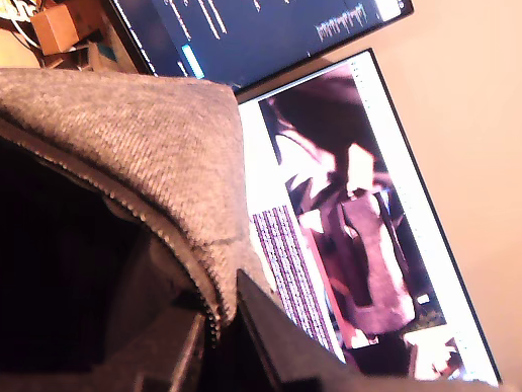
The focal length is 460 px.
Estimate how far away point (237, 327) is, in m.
0.105
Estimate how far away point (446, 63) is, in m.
0.630
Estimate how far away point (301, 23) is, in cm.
59.9
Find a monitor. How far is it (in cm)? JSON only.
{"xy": [234, 13], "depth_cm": 60.8}
